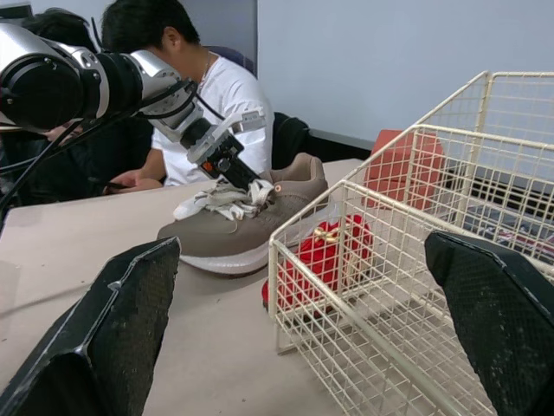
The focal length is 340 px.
The camera depth at the person at (x=217, y=96) is 36.7in.
The camera depth at the spot at (x=199, y=396) is 9.8in.
The camera depth at the spot at (x=206, y=298) is 14.0in.
The camera depth at the spot at (x=318, y=376) is 10.4in.
